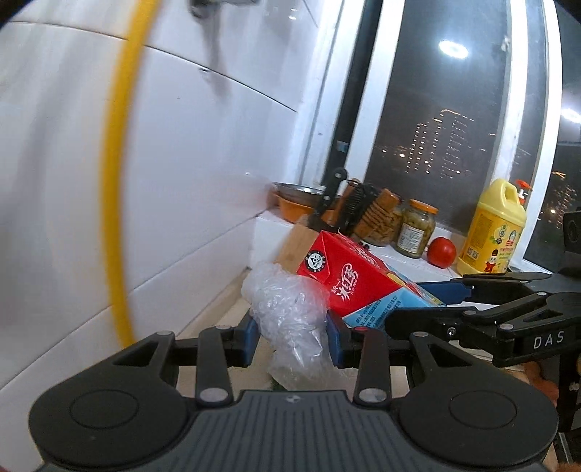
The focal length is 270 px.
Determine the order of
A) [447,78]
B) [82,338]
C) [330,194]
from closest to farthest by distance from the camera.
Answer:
[82,338]
[330,194]
[447,78]

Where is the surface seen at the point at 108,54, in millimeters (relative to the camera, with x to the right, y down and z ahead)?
(-137, -146, 124)

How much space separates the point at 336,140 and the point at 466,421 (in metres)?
0.678

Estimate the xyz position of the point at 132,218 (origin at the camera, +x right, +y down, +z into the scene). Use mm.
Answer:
(-155, -32, 229)

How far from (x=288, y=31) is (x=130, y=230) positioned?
44.4cm

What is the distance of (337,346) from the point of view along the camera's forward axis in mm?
99

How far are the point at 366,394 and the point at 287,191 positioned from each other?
499 millimetres

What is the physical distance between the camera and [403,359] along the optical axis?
0.087 m

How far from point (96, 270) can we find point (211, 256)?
9.19 inches

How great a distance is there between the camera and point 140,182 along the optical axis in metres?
0.224

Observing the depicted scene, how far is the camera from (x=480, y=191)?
55.3 cm

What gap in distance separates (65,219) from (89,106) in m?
0.087

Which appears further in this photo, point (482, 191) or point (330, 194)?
point (482, 191)

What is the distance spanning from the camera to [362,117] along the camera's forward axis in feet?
1.835

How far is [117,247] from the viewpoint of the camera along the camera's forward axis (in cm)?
20.5

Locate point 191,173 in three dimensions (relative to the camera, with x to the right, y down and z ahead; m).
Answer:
(-0.122, -0.095, 0.301)

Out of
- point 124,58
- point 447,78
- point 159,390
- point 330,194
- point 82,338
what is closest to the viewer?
point 159,390

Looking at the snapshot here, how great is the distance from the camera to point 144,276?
0.271 metres

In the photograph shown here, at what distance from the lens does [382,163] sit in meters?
0.598

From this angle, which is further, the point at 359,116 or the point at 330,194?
the point at 359,116

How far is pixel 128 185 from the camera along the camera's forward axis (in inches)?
8.27

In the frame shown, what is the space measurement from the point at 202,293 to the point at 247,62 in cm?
36.6

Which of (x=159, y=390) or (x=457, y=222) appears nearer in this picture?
(x=159, y=390)
